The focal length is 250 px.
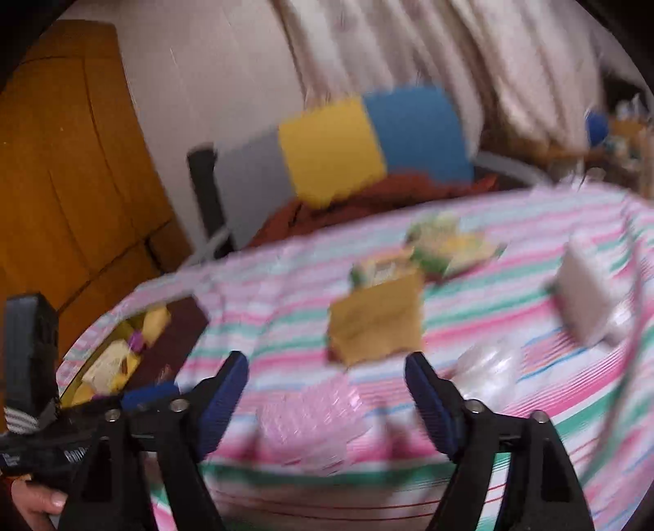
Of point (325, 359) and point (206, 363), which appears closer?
point (325, 359)

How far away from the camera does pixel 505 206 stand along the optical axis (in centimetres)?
34.1

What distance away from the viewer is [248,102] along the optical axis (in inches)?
39.80

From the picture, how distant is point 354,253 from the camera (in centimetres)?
36.6

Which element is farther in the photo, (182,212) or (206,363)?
(182,212)

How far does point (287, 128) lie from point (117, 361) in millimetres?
1023

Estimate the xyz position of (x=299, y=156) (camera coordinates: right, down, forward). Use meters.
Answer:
(-0.106, -0.529, 0.931)

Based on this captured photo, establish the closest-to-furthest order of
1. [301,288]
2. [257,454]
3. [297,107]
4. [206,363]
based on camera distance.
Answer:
[257,454], [206,363], [301,288], [297,107]

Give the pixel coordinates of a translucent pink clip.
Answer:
(307, 421)

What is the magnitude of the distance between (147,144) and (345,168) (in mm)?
1315

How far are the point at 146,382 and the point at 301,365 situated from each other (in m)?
0.189

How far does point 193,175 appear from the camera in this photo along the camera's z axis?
112.5 centimetres

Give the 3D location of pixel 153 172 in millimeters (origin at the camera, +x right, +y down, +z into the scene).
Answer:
(-1074, -707, 1185)

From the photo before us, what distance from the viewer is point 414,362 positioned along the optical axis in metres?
0.099

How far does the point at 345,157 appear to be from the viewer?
89.7 centimetres

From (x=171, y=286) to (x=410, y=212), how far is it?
0.621 meters

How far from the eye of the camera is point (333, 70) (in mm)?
856

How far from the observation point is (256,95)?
38.91 inches
